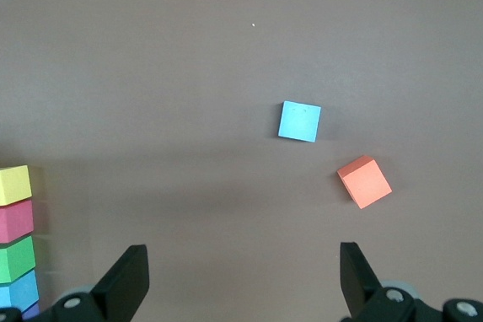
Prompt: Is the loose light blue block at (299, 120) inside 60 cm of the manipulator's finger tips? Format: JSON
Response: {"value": true}

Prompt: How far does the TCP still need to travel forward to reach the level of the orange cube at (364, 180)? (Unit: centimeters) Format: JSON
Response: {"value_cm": 37}

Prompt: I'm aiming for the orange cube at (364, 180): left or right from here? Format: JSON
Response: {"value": "right"}

